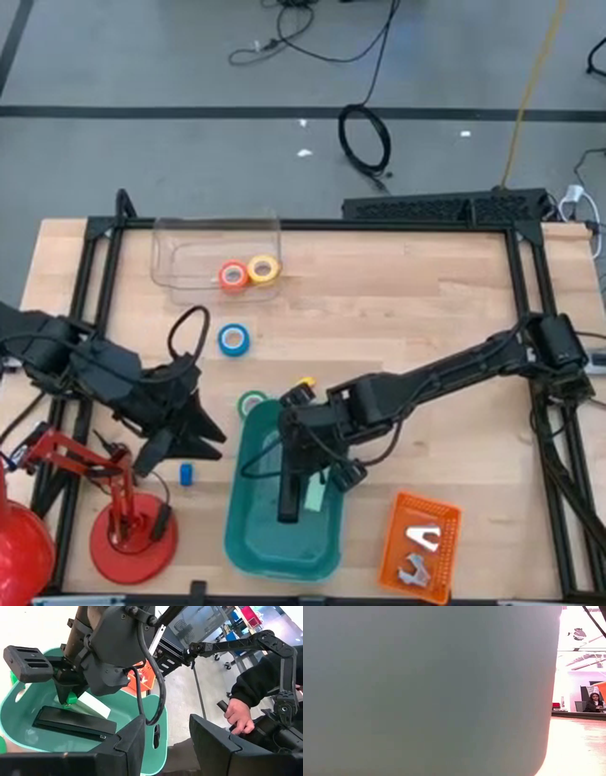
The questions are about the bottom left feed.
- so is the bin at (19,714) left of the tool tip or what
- Yes
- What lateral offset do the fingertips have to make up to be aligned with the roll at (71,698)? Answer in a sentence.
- The off-center distance of the roll at (71,698) from the gripper centerline is 159 millimetres to the left.
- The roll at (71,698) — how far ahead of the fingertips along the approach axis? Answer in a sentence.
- The fingertips would come level with the roll at (71,698) after a forward move of 161 millimetres.
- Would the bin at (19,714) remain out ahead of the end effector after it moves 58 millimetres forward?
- Yes
